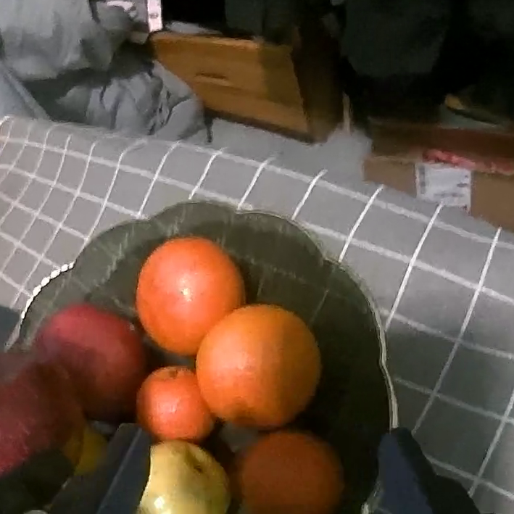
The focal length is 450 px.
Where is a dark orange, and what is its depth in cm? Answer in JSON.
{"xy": [291, 480], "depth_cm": 19.3}
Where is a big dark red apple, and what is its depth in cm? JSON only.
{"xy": [3, 417], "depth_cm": 13.6}
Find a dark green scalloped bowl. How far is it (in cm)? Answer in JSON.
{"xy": [340, 290], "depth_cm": 21.7}
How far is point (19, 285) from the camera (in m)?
0.347
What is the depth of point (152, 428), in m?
0.220
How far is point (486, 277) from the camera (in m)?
0.226
